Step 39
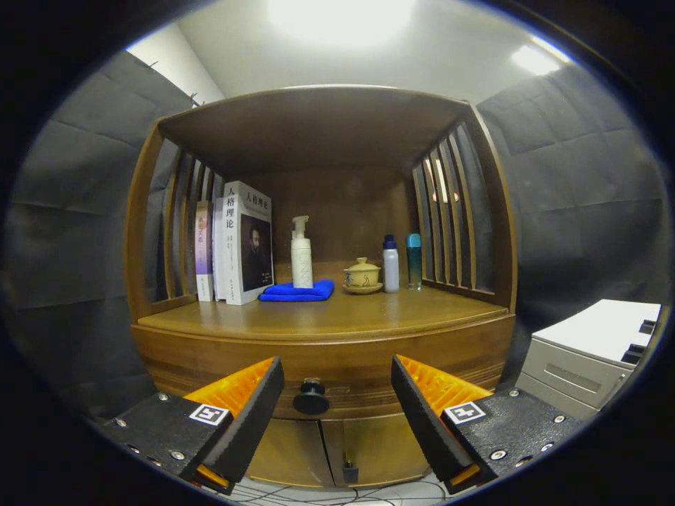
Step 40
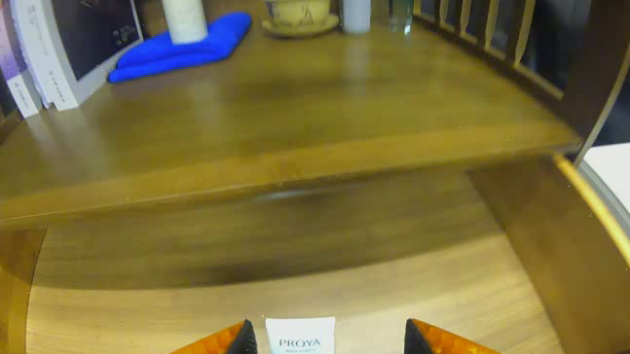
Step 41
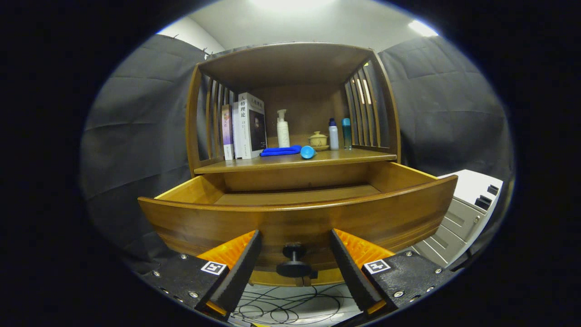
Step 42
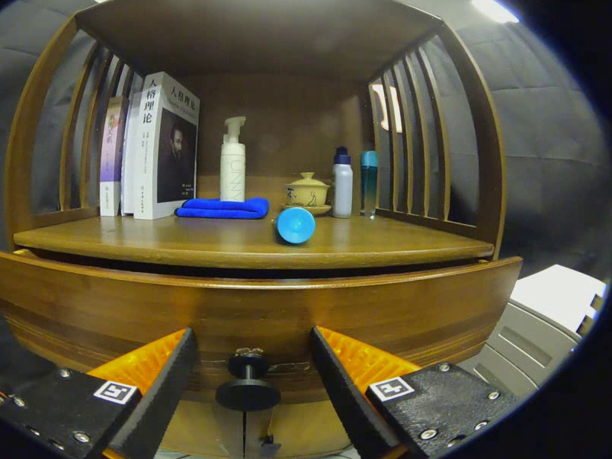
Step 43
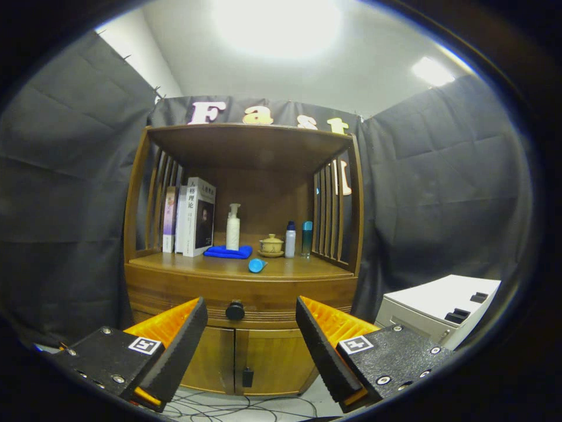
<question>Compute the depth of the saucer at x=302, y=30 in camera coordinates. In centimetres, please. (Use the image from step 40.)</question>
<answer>30.1 centimetres</answer>
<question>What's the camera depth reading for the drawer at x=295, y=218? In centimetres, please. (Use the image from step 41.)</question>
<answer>14.4 centimetres</answer>
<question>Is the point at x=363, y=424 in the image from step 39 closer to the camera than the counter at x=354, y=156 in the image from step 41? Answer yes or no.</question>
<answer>yes</answer>
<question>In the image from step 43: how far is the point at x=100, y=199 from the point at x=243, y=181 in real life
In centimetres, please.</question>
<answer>79.7 centimetres</answer>
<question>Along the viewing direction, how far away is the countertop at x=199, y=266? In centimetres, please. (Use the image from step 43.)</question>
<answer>40.2 centimetres</answer>
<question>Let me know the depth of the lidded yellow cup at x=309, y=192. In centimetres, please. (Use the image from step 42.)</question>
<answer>41.0 centimetres</answer>
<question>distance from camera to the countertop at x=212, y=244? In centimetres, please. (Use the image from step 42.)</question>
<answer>19.9 centimetres</answer>
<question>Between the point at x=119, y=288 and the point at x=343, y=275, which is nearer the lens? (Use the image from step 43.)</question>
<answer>the point at x=343, y=275</answer>
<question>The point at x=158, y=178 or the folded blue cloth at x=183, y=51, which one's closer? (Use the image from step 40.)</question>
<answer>the point at x=158, y=178</answer>
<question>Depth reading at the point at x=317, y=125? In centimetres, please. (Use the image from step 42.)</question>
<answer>52.2 centimetres</answer>
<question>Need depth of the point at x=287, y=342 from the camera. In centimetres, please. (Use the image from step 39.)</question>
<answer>22.5 centimetres</answer>
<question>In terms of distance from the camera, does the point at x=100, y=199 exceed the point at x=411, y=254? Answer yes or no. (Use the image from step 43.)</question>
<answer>no</answer>
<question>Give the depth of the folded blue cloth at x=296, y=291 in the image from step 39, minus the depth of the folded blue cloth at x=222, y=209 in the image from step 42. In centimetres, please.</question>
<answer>6.9 centimetres</answer>
